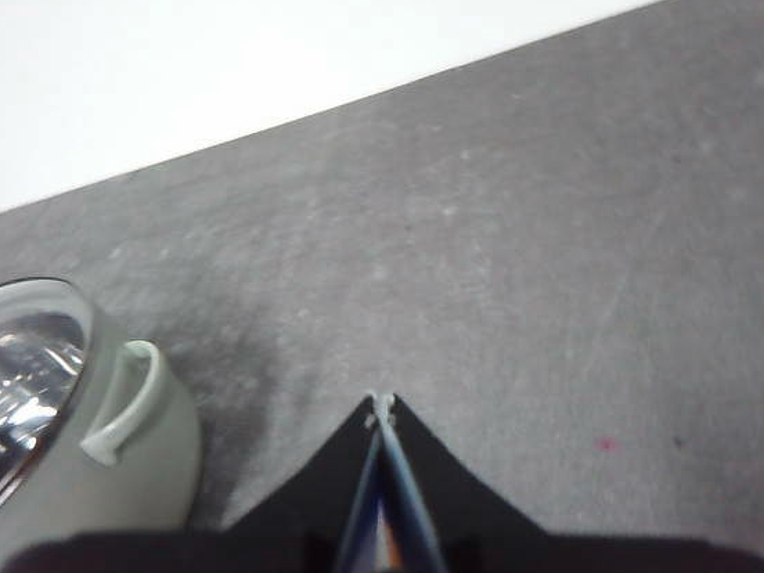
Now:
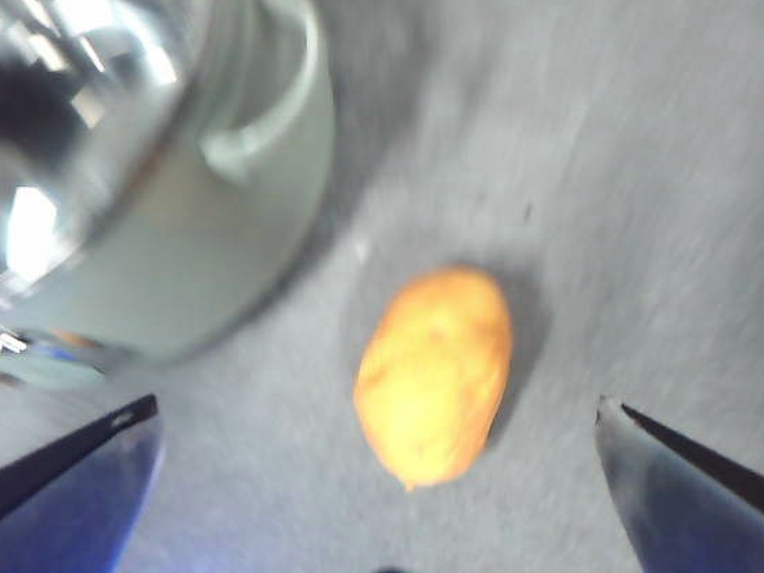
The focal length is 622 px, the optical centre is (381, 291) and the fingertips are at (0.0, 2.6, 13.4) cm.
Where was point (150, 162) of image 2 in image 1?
[39, 450]
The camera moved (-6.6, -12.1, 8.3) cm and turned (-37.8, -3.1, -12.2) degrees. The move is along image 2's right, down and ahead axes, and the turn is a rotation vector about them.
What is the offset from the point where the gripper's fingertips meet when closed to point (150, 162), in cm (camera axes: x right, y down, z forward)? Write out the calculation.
Same point in image 1: (39, 450)
Lens distortion: small
With the camera's turn undone = (39, 450) rotated by (37.8, 3.1, 12.2) degrees = (72, -56)
Disparity in y = -56 - 162 = -218 px
Pixels from centre = -56 - 291 = -347 px
Depth = (focal length * move down - pixels from centre * move ahead) / disparity = (622 * (-12.1) - (-347) * 8.3) / (-218) = (-7526.2 - (-2880.1)) / (-218) = -4646.1 / (-218) = 21.3 cm
Right of the camera = (x - centre x) * depth / focal length = (150 - 381) * 21.3 / 622 = -7.9 cm
Down from the camera = (y - centre y) * depth / focal length = (162 - 291) * 21.3 / 622 = -4.4 cm
Offset = (right, down, depth) - fingertips = (-7.9, -4.4, 21.3) - (0.0, 2.6, 13.4) = (-7.9, -7.0, 7.9) cm
Is that point where the fingertips would close? no
